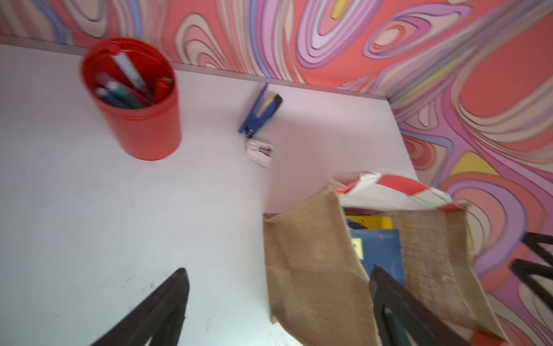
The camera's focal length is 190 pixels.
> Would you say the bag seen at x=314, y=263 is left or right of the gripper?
I'm going with right.
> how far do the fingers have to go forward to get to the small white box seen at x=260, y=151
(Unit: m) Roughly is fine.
0.34 meters more.
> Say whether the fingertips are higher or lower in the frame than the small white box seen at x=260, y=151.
In the frame, the fingertips appear lower than the small white box seen at x=260, y=151.
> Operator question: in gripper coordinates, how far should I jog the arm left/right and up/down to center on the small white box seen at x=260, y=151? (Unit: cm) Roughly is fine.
It's 4 centimeters left and 7 centimeters down.
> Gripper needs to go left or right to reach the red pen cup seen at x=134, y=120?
The answer is left.
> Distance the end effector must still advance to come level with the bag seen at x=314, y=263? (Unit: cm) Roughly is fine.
Approx. 12 centimeters.
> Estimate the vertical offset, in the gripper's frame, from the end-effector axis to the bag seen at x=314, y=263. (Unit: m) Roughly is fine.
For the arm to point straight at the bag seen at x=314, y=263, its up/down shift in gripper coordinates is 0.14 meters down.
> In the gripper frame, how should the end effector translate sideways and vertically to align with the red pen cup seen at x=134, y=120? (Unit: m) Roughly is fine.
Move the gripper 0.18 meters left and 0.03 meters up.
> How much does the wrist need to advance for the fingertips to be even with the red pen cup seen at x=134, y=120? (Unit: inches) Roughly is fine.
Roughly 7 inches.
